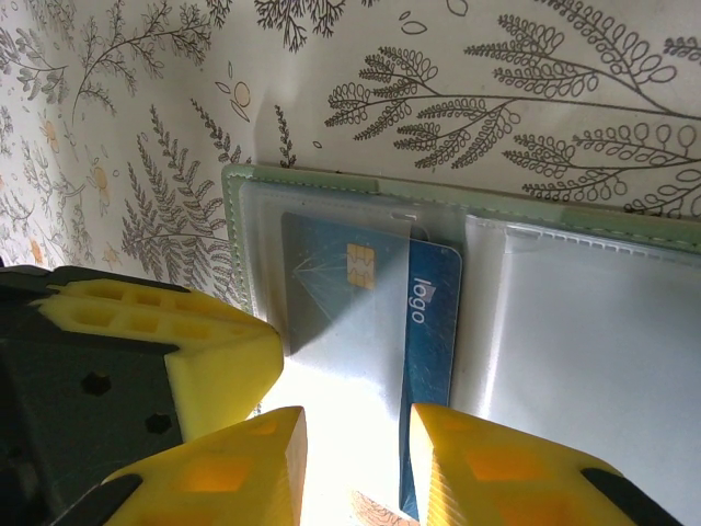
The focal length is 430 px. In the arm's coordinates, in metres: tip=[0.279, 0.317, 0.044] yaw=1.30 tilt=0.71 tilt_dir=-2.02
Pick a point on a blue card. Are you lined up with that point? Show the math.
Blue card: at (428, 318)
Going straight down, the gripper lands at: (422, 372)
Offset right in the picture ≈ 0.002 m
Offset up in the picture ≈ 0.016 m
Picture right, in the arm's axes = (cos(yaw), sin(yaw)) = (cos(1.30), sin(1.30)) = (0.267, 0.964)
Picture up, in the arm's axes = (-sin(yaw), cos(yaw)) = (-0.964, 0.267)
Move = offset right × picture right + offset up × picture up = 0.002 × (0.267, 0.964) + 0.016 × (-0.964, 0.267) = (-0.015, 0.006) m
Target = tip + move = (0.279, 0.317) + (-0.015, 0.006) = (0.264, 0.323) m
Length of the move = √((-0.015)² + 0.006²) = 0.016 m
Lined up (within 0.02 m)? 0.016 < 0.02, so yes
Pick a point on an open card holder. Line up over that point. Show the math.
Open card holder: at (233, 219)
Going straight down, the gripper lands at: (422, 372)
Offset right in the picture ≈ -0.080 m
Offset up in the picture ≈ 0.030 m
Picture right, in the arm's axes = (cos(yaw), sin(yaw)) = (cos(1.30), sin(1.30)) = (0.267, 0.964)
Picture up, in the arm's axes = (-sin(yaw), cos(yaw)) = (-0.964, 0.267)
Move = offset right × picture right + offset up × picture up = -0.080 × (0.267, 0.964) + 0.030 × (-0.964, 0.267) = (-0.050, -0.069) m
Target = tip + move = (0.279, 0.317) + (-0.050, -0.069) = (0.229, 0.248) m
Length of the move = √((-0.050)² + (-0.069)²) = 0.085 m
Lined up before moving (within 0.02 m)? 0.085 ≥ 0.02, so no
